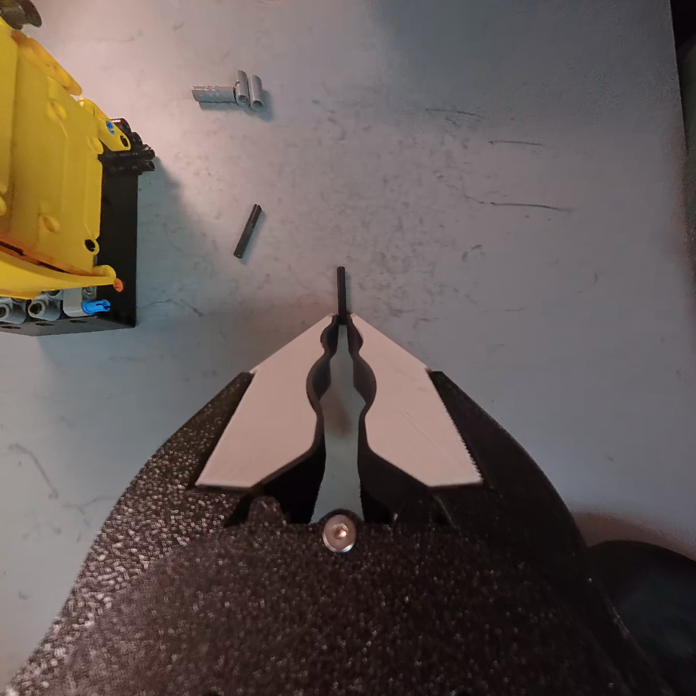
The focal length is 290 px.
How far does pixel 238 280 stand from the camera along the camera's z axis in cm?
16.0

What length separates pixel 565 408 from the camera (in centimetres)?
14.6

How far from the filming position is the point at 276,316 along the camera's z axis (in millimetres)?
157

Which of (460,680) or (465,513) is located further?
(465,513)

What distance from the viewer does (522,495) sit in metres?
0.062

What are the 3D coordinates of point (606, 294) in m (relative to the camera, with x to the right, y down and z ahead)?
(0.135, -0.028, 0.152)

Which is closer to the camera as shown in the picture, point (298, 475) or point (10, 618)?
point (298, 475)

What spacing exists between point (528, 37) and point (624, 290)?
0.158m

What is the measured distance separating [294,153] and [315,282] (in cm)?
7.8

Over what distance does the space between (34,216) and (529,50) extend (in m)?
0.260

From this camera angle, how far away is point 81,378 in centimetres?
15.5

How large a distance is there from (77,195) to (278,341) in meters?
0.101

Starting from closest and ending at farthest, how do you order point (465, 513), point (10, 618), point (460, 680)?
point (460, 680) < point (465, 513) < point (10, 618)

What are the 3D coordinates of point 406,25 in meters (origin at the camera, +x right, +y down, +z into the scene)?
(0.035, -0.194, 0.175)

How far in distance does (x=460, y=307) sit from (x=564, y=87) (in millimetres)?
144

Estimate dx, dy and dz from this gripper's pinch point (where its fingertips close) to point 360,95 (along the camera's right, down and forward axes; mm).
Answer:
(8, -133, 18)

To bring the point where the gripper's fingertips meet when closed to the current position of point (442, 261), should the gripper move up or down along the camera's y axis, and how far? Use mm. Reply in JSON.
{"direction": "up", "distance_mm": 32}

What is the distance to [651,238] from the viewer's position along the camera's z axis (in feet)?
0.508

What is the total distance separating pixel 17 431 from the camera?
15.3cm

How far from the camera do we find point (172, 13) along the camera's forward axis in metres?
0.181

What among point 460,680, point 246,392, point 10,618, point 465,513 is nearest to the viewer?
point 460,680

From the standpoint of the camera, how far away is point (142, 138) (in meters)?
0.172

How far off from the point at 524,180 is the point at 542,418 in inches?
5.08

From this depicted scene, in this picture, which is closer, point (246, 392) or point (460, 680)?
point (460, 680)

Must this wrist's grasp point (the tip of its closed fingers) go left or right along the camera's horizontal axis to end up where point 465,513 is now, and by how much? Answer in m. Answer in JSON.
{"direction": "right", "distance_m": 0.024}

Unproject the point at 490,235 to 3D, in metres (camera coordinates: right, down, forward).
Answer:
(0.077, -0.061, 0.159)

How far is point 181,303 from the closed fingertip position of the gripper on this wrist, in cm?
9.2
